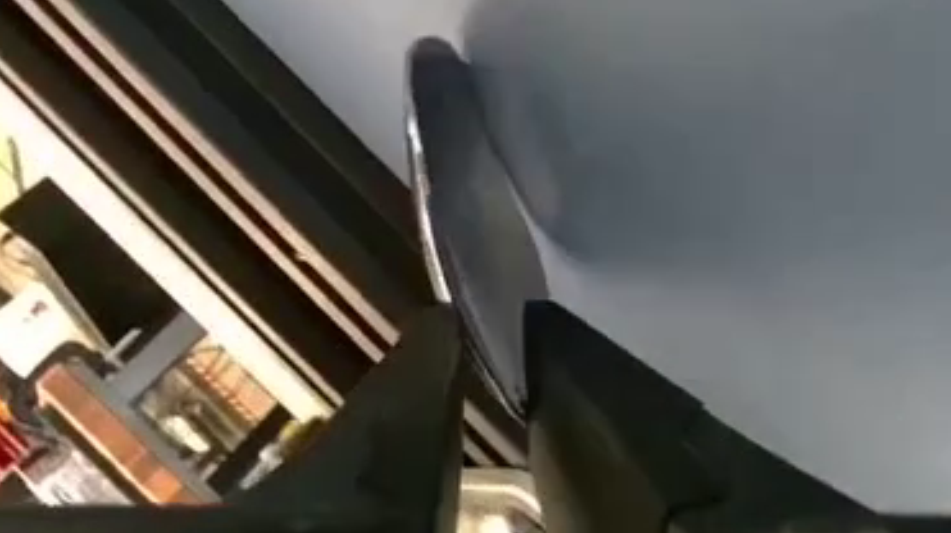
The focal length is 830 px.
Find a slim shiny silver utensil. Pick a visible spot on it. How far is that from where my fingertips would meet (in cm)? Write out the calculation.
Where the fingertips would meet: pixel (487, 337), depth ≈ 11.0 cm
Slim shiny silver utensil: pixel (444, 198), depth ≈ 9.5 cm
Ahead = object depth - fingertip depth = 9.5 - 11.0 = -1.5 cm
Right of the fingertips ≈ -0.6 cm
Down from the fingertips ≈ -1.8 cm
Total distance = √(ahead² + right² + down²) = √((-1.5)² + (-0.6)² + (-1.8)²) = 2.4 cm
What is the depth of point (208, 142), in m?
0.138
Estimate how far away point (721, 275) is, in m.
0.102
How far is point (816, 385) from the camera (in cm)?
10.4
